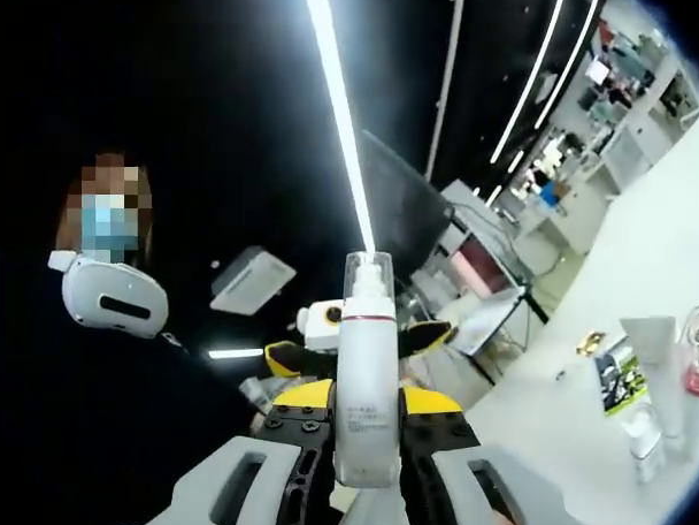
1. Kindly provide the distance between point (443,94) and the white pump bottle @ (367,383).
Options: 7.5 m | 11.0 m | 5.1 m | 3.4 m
3.4 m
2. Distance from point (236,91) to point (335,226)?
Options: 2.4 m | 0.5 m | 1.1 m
2.4 m
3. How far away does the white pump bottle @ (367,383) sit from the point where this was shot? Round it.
0.1 m
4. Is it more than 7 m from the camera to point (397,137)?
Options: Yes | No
No
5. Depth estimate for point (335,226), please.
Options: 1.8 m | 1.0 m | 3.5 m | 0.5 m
3.5 m
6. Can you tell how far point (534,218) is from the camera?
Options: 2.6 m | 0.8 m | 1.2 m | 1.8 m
2.6 m
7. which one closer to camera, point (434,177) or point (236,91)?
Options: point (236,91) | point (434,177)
point (236,91)
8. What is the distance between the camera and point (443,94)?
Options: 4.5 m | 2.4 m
2.4 m
